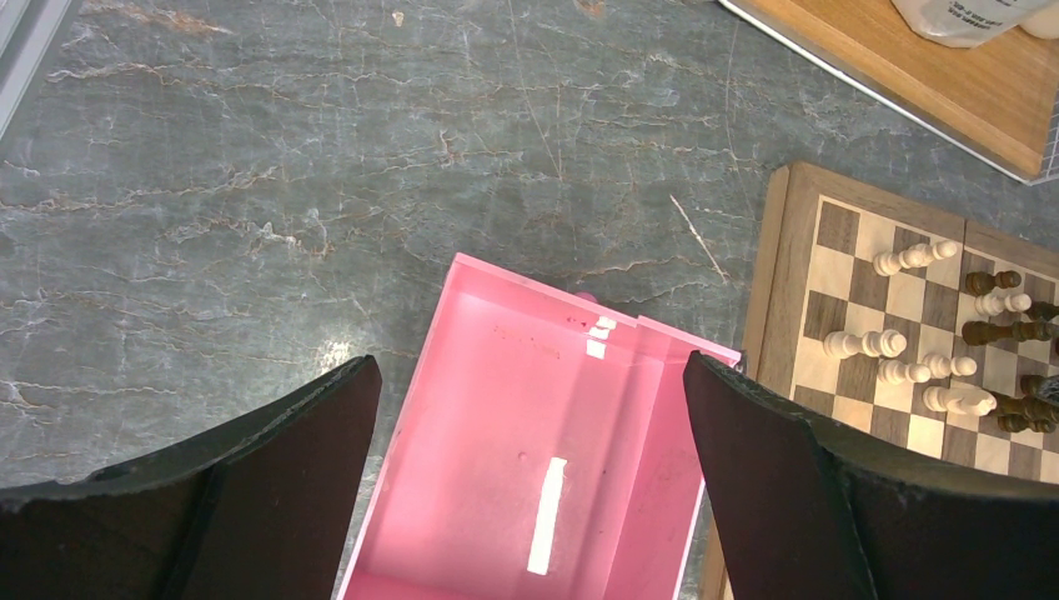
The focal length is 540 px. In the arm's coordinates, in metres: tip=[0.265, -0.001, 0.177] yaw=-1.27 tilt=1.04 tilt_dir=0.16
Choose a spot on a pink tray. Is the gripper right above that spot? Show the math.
Pink tray: pixel (535, 505)
Going straight down, the gripper lands at: (466, 375)
Error right in the picture ≈ 0.040 m
Error up in the picture ≈ -0.073 m
Picture right, in the arm's axes = (cos(yaw), sin(yaw)) = (cos(-1.27), sin(-1.27)) = (0.296, -0.955)
Picture up, in the arm's axes = (-sin(yaw), cos(yaw)) = (0.955, 0.296)
Move = error right × picture right + error up × picture up = 0.040 × (0.296, -0.955) + (-0.073) × (0.955, 0.296) = (-0.058, -0.060) m
New position = tip + move = (0.265, -0.001) + (-0.058, -0.060) = (0.207, -0.061) m
Length of the move = √((-0.058)² + (-0.060)²) = 0.083 m
Lined up (within 0.02 m)? 0.083 ≥ 0.02, so no
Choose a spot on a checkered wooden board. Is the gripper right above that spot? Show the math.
Checkered wooden board: pixel (913, 303)
Going straight down, the gripper lands at: (466, 375)
Error right in the picture ≈ 0.296 m
Error up in the picture ≈ 0.047 m
Picture right, in the arm's axes = (cos(yaw), sin(yaw)) = (cos(-1.27), sin(-1.27)) = (0.296, -0.955)
Picture up, in the arm's axes = (-sin(yaw), cos(yaw)) = (0.955, 0.296)
Move = error right × picture right + error up × picture up = 0.296 × (0.296, -0.955) + 0.047 × (0.955, 0.296) = (0.133, -0.269) m
New position = tip + move = (0.265, -0.001) + (0.133, -0.269) = (0.398, -0.270) m
Length of the move = √(0.133² + (-0.269)²) = 0.300 m
Lined up (within 0.02 m)? 0.300 ≥ 0.02, so no
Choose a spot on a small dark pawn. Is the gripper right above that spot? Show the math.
Small dark pawn: pixel (979, 281)
Going straight down, the gripper lands at: (466, 375)
Error right in the picture ≈ 0.352 m
Error up in the picture ≈ 0.064 m
Picture right, in the arm's axes = (cos(yaw), sin(yaw)) = (cos(-1.27), sin(-1.27)) = (0.296, -0.955)
Picture up, in the arm's axes = (-sin(yaw), cos(yaw)) = (0.955, 0.296)
Move = error right × picture right + error up × picture up = 0.352 × (0.296, -0.955) + 0.064 × (0.955, 0.296) = (0.165, -0.317) m
New position = tip + move = (0.265, -0.001) + (0.165, -0.317) = (0.430, -0.318) m
Length of the move = √(0.165² + (-0.317)²) = 0.357 m
Lined up (within 0.02 m)? 0.357 ≥ 0.02, so no
